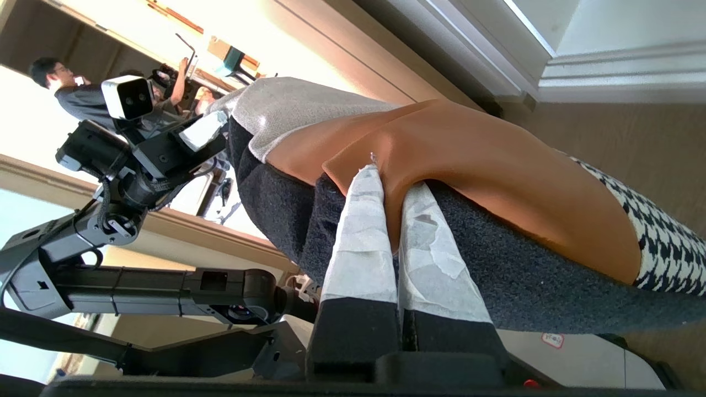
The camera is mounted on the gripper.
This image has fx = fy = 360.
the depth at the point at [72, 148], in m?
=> 0.43m
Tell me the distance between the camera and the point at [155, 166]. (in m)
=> 0.41m
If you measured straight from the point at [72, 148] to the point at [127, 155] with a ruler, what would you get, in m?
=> 0.06m
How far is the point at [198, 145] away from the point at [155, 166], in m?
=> 0.06m
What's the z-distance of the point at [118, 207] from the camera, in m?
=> 0.47m
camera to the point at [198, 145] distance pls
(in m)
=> 0.41m
